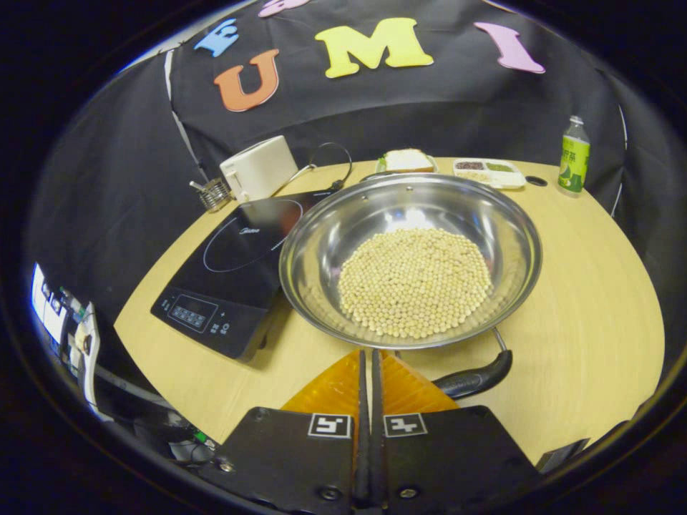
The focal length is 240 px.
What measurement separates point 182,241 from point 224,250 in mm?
381

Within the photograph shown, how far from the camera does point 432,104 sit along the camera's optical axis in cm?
52.7

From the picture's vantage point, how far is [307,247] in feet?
0.944

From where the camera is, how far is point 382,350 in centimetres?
13.6

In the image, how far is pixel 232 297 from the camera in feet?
0.860

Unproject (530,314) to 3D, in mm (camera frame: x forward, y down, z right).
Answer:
(181, 70, 202)

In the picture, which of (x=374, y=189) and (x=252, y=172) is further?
(x=252, y=172)

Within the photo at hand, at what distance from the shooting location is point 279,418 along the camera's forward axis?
0.063m

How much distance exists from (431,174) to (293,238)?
0.221 meters

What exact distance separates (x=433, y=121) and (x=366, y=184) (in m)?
0.506

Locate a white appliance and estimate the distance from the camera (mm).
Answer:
[258, 168], 532 mm

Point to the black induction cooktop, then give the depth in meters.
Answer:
[227, 251], 0.350 meters

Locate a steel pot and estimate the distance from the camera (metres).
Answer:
[409, 257], 0.279 metres

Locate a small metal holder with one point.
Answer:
(215, 194)

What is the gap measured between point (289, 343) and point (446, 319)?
180 millimetres

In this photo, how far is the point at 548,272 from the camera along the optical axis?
20.5 cm

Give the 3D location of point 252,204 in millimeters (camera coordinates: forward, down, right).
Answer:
(474, -133, -206)

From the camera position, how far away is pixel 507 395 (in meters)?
0.130

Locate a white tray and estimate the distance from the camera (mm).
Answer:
[489,172], 403 mm

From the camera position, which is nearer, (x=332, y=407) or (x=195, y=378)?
(x=332, y=407)

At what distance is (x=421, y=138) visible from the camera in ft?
2.062

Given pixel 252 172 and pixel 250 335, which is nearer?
pixel 250 335

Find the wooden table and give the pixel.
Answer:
[592,343]
